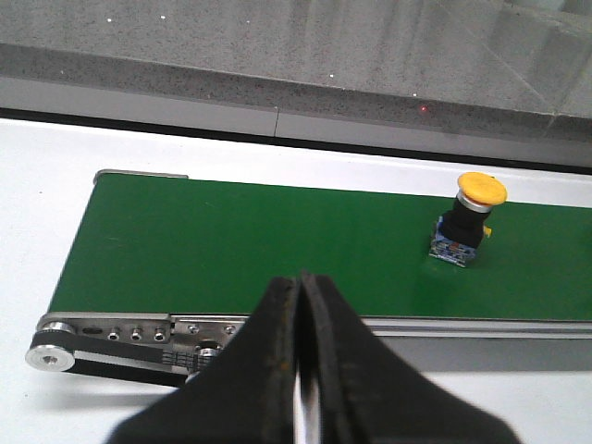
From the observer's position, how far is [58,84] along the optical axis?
0.54 metres

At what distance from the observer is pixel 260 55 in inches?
23.66

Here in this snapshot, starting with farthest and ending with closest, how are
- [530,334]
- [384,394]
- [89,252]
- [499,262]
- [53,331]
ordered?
[499,262], [530,334], [89,252], [53,331], [384,394]

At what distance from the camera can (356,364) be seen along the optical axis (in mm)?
73

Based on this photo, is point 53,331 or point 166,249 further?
point 166,249

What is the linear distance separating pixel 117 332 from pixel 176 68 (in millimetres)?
342

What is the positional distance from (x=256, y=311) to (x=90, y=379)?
0.952 ft

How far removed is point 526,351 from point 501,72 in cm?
46.1

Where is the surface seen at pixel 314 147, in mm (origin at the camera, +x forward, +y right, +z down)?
(629, 25, -75)

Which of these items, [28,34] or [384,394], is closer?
[384,394]

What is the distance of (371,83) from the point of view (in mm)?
592

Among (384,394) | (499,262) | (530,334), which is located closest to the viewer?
(384,394)

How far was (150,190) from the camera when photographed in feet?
1.30

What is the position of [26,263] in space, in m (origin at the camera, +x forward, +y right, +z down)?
(0.398, -0.235, 0.054)

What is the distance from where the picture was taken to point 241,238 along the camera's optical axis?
1.216 ft

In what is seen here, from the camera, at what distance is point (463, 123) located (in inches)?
24.43

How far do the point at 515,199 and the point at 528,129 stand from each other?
10.4 centimetres

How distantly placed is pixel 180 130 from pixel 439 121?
1.136 ft

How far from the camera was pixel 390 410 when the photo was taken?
61mm

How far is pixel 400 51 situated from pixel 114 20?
418 millimetres

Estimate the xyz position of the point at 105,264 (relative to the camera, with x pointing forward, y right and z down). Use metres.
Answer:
(0.327, -0.137, 0.045)

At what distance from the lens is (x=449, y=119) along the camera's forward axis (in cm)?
61.4
